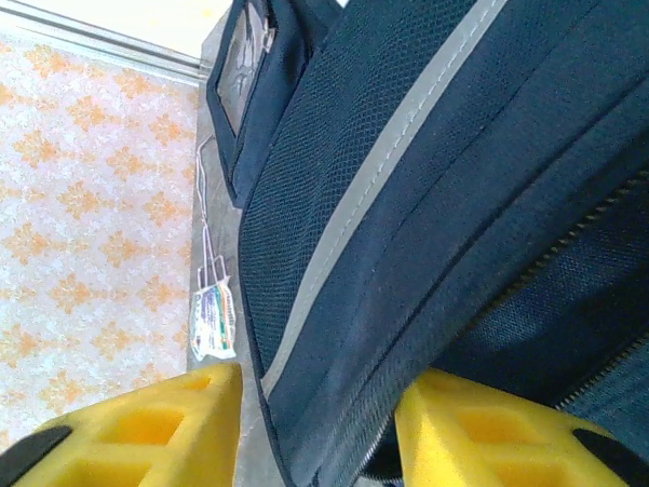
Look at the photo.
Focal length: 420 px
pointing at the bag at pixel (519, 259): required horizontal and vertical move
Answer in a sentence.
Answer:
Slide 3.5cm to the right and 3.5cm up.
